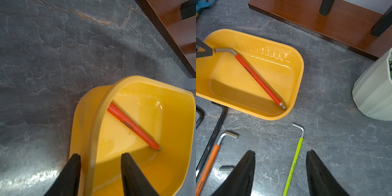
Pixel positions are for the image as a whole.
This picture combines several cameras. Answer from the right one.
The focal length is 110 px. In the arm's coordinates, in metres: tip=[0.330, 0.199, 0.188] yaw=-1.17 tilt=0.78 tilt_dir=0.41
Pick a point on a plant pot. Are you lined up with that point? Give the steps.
Plant pot: pixel (374, 94)
Going straight down, the gripper lands at: (280, 142)
Gap right in the picture ≈ 0.178 m
Gap up in the picture ≈ 0.087 m
Picture right, in the arm's axes = (cos(yaw), sin(yaw)) = (cos(-1.17), sin(-1.17)) = (0.390, -0.921)
Picture up, in the arm's axes = (-sin(yaw), cos(yaw)) = (0.921, 0.390)
Move = gap right × picture right + gap up × picture up = 0.178 × (0.390, -0.921) + 0.087 × (0.921, 0.390) = (0.150, -0.130) m
New position = tip + move = (0.330, 0.199) + (0.150, -0.130) = (0.480, 0.069) m
Length of the move = √(0.150² + (-0.130)²) = 0.198 m
Lined up (within 0.02 m)? 0.198 ≥ 0.02, so no
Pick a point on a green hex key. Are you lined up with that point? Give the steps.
Green hex key: pixel (293, 162)
Going straight down, the gripper lands at: (280, 142)
Gap right in the picture ≈ 0.031 m
Gap up in the picture ≈ -0.037 m
Picture right, in the arm's axes = (cos(yaw), sin(yaw)) = (cos(-1.17), sin(-1.17)) = (0.390, -0.921)
Picture up, in the arm's axes = (-sin(yaw), cos(yaw)) = (0.921, 0.390)
Move = gap right × picture right + gap up × picture up = 0.031 × (0.390, -0.921) + (-0.037) × (0.921, 0.390) = (-0.022, -0.043) m
New position = tip + move = (0.330, 0.199) + (-0.022, -0.043) = (0.308, 0.156) m
Length of the move = √((-0.022)² + (-0.043)²) = 0.048 m
Lined up (within 0.02 m)? 0.048 ≥ 0.02, so no
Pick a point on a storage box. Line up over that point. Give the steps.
Storage box: pixel (300, 66)
Going straight down, the gripper lands at: (280, 142)
Gap right in the picture ≈ 0.045 m
Gap up in the picture ≈ 0.153 m
Picture right, in the arm's axes = (cos(yaw), sin(yaw)) = (cos(-1.17), sin(-1.17)) = (0.390, -0.921)
Picture up, in the arm's axes = (-sin(yaw), cos(yaw)) = (0.921, 0.390)
Move = gap right × picture right + gap up × picture up = 0.045 × (0.390, -0.921) + 0.153 × (0.921, 0.390) = (0.158, 0.018) m
New position = tip + move = (0.330, 0.199) + (0.158, 0.018) = (0.488, 0.217) m
Length of the move = √(0.158² + 0.018²) = 0.159 m
Lined up before the move (within 0.02 m)? 0.159 ≥ 0.02, so no
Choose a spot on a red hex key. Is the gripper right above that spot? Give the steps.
Red hex key: pixel (257, 78)
Going straight down, the gripper lands at: (280, 142)
Gap right in the picture ≈ -0.059 m
Gap up in the picture ≈ 0.146 m
Picture right, in the arm's axes = (cos(yaw), sin(yaw)) = (cos(-1.17), sin(-1.17)) = (0.390, -0.921)
Picture up, in the arm's axes = (-sin(yaw), cos(yaw)) = (0.921, 0.390)
Move = gap right × picture right + gap up × picture up = -0.059 × (0.390, -0.921) + 0.146 × (0.921, 0.390) = (0.111, 0.111) m
New position = tip + move = (0.330, 0.199) + (0.111, 0.111) = (0.441, 0.310) m
Length of the move = √(0.111² + 0.111²) = 0.157 m
Lined up (within 0.02 m)? 0.157 ≥ 0.02, so no
